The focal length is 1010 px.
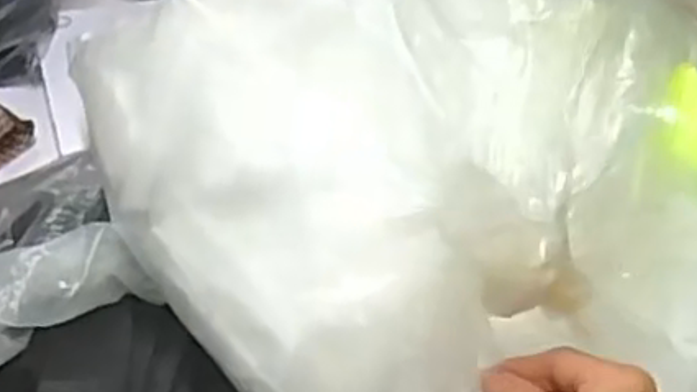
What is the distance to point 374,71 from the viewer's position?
0.502 meters

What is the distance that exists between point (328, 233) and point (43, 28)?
21.63 inches

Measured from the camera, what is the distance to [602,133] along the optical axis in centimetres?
47.4

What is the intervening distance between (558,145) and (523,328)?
0.090 metres

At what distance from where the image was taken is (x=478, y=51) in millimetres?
522

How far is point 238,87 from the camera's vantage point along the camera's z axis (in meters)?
0.512

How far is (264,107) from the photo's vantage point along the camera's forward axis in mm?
503

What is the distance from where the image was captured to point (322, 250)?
0.490 m

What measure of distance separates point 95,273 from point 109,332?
1.36 inches

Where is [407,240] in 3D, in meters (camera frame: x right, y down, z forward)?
(0.028, 0.021, 0.490)

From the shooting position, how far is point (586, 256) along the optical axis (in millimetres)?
494

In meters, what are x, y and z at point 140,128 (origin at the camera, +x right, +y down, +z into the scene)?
(-0.116, -0.037, 0.555)

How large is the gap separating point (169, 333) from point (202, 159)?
119mm

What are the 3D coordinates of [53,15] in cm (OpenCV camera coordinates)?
(-28.3, -17.3, 95.4)

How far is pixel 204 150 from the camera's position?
1.650ft

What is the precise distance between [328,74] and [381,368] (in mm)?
147

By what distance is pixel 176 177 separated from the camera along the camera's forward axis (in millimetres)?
519
